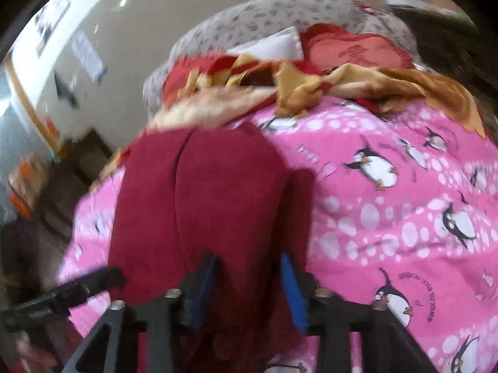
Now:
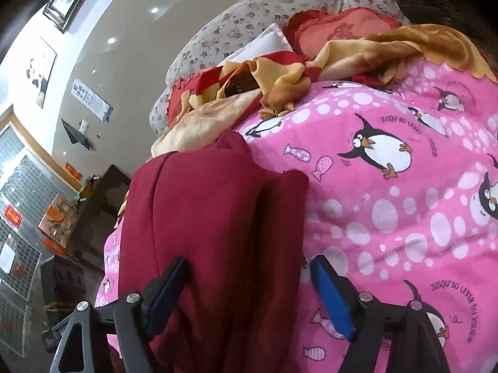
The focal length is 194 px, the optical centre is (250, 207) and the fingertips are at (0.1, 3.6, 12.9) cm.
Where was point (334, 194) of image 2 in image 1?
[334, 193]
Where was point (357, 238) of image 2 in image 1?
[346, 230]
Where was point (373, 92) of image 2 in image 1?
[376, 120]
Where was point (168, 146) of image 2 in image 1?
[176, 121]
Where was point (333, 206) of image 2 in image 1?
[332, 202]
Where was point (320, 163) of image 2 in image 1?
[327, 166]
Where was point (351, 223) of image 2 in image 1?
[344, 217]
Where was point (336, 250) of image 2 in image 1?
[330, 236]
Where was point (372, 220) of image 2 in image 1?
[360, 218]
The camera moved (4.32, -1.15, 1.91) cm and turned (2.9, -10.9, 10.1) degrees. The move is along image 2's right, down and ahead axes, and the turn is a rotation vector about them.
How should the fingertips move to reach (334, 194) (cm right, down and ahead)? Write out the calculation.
Same point in image 1: (334, 193)
Lens distortion: small
Corrected for the turn = (334, 193) rotated by (-2.9, 10.9, -10.1) degrees = (378, 182)
Shift in x = 378 - 334 = 44 px
Pixels from centre = 378 - 250 = 128 px
Depth = (focal length · move right - pixels from centre · move ahead) / shift = (194 · 4.32 - 128 · 1.91) / 44 = (838.08 - 244.48) / 44 = 593.6 / 44 = 13.5 cm
Right of the camera ≈ 6.3 cm
Down from the camera ≈ -0.9 cm
Offset = (right, down, depth) - fingertips = (6.3, -0.9, 13.5) - (0.1, 3.6, 12.9) = (6.2, -4.5, 0.6) cm
Between the fingers? no
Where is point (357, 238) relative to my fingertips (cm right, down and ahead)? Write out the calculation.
Same point in image 1: (346, 230)
Lens distortion: significant, but it mostly cancels in the depth
Corrected for the turn = (346, 230) rotated by (-2.9, 10.9, -10.1) degrees = (402, 220)
Shift in x = 402 - 357 = 45 px
Pixels from centre = 402 - 250 = 152 px
Depth = (focal length · move right - pixels from centre · move ahead) / shift = (194 · 4.32 - 152 · 1.91) / 45 = (838.08 - 290.32) / 45 = 547.76 / 45 = 12.2 cm
Right of the camera ≈ 7.6 cm
Down from the camera ≈ 2.2 cm
Offset = (right, down, depth) - fingertips = (7.6, 2.2, 12.2) - (0.1, 3.6, 12.9) = (7.5, -1.4, -0.7) cm
Between the fingers? no
